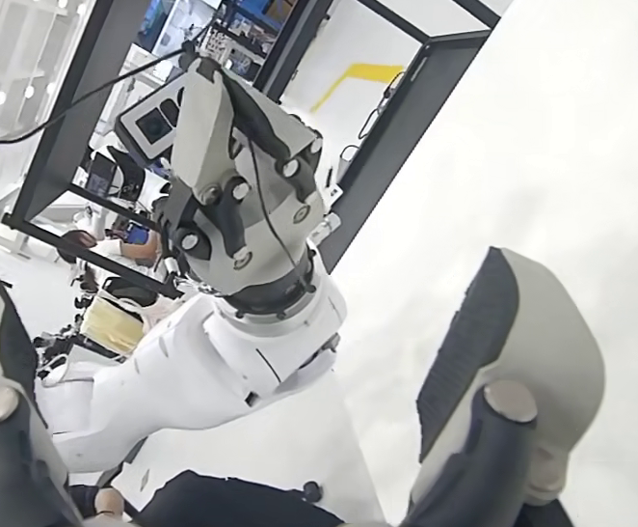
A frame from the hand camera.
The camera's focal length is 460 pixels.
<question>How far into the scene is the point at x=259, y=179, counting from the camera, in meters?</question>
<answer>0.194 m</answer>
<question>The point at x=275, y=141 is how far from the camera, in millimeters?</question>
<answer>169 mm</answer>
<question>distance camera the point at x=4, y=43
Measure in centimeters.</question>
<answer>405.6 cm</answer>
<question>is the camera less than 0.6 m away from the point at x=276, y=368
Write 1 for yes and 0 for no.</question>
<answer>1</answer>
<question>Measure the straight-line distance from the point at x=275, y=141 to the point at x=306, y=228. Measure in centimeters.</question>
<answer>7.9 cm</answer>
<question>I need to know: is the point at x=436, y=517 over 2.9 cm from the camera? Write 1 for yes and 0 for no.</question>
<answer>1</answer>
